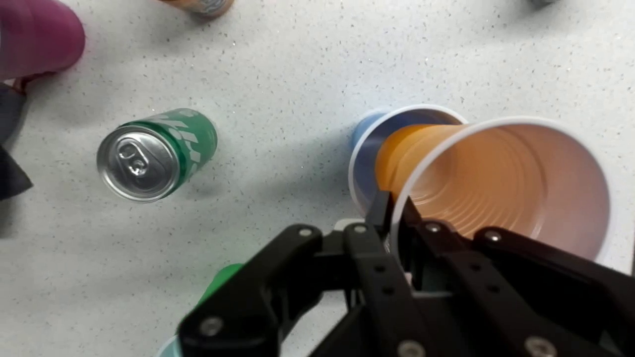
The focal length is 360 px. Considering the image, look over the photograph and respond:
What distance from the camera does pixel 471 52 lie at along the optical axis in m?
0.339

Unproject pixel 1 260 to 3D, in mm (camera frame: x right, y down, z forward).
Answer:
(-330, 85, 378)

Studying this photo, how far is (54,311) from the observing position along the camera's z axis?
39.8 centimetres

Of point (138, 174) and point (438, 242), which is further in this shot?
point (138, 174)

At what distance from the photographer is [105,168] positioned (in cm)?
24.6

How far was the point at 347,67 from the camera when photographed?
338mm

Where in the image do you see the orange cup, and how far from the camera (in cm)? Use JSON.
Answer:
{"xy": [496, 174], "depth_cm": 21.0}

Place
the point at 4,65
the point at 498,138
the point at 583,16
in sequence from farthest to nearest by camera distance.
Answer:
the point at 583,16 > the point at 4,65 > the point at 498,138

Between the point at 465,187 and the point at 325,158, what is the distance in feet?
0.517

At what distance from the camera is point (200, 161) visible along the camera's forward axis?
28.9 cm

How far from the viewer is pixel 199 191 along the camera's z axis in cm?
36.6

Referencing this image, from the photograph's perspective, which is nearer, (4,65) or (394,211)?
(394,211)

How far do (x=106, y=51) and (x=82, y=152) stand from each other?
9.9 cm

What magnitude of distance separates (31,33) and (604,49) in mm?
472

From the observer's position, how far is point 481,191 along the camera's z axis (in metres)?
0.221

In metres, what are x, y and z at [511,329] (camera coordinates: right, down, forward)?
(0.039, 0.031, 0.073)

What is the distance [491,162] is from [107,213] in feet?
1.163

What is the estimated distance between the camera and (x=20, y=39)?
231 mm
